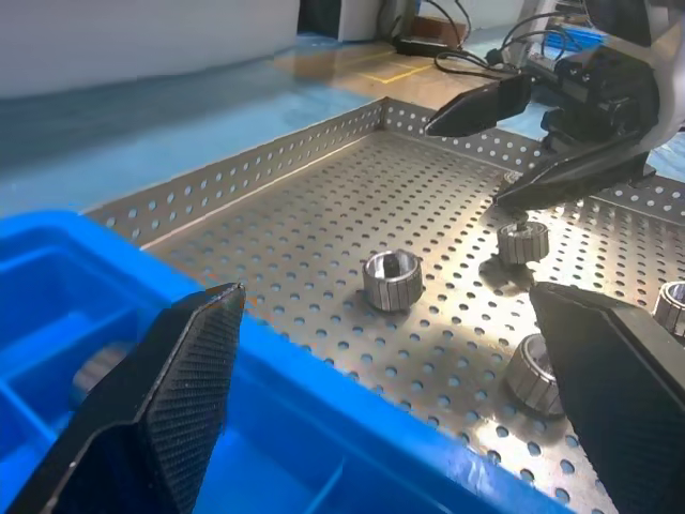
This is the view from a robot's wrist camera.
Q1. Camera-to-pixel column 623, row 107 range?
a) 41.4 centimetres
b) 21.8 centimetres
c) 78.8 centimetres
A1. b)

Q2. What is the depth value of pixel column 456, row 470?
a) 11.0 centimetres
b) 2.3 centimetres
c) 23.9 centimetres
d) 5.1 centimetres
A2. a)

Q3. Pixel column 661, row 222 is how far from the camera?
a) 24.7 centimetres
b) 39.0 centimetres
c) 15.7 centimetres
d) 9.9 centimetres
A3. b)

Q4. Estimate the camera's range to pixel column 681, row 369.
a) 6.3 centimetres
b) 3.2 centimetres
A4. a)

